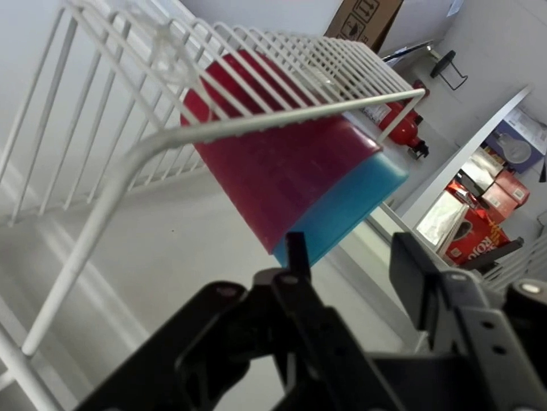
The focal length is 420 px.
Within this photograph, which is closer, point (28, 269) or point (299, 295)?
point (299, 295)

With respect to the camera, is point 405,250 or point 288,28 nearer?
point 405,250

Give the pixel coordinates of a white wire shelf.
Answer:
(171, 137)

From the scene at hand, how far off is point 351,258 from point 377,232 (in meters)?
0.062

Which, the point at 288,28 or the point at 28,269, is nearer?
the point at 28,269

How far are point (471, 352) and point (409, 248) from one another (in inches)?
2.55

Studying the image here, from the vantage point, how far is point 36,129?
0.858 feet

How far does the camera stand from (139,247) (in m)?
0.247

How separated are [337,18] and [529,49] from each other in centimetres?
67.2

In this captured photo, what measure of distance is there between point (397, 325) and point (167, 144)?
0.898 feet

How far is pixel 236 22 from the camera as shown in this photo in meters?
1.078

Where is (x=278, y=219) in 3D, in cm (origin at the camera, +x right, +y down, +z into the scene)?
(0.2, 0.6, 17.6)

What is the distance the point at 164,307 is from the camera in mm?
230

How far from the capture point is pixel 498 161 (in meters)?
1.001

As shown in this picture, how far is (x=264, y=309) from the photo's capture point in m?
0.120

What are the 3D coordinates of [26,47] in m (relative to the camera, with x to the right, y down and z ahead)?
(-0.179, -0.114, 0.305)

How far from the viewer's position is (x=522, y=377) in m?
0.077

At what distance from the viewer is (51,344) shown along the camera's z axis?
18.6 centimetres
